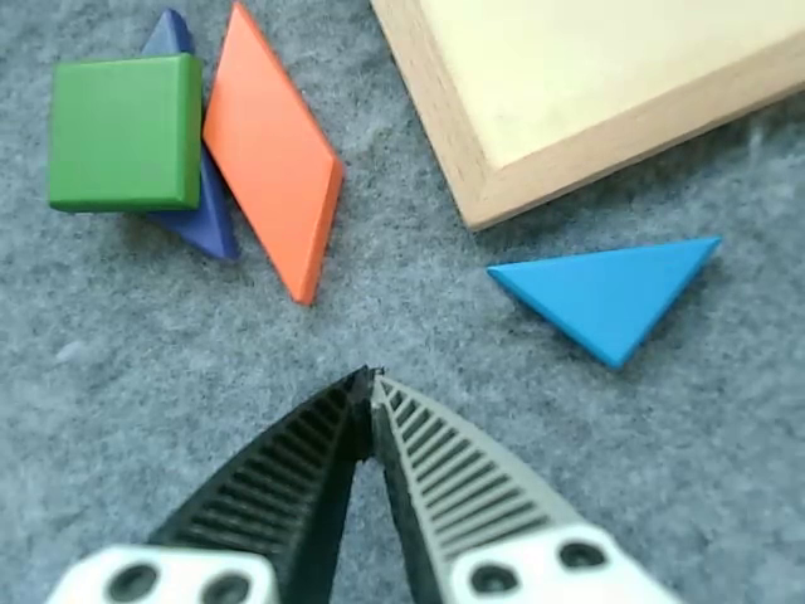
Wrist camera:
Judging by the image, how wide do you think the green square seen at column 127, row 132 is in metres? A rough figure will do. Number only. 0.04
